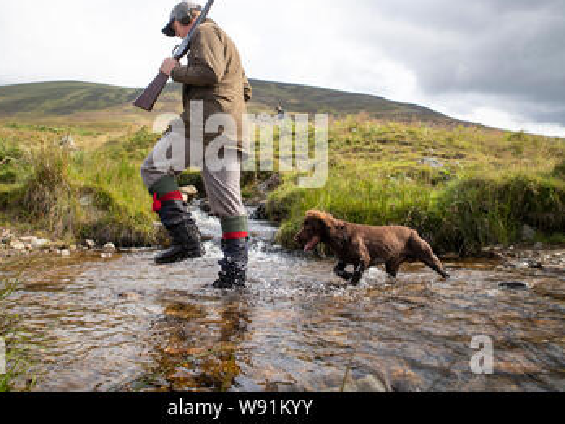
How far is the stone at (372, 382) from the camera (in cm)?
265.4
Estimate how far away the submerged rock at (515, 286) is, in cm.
509.4
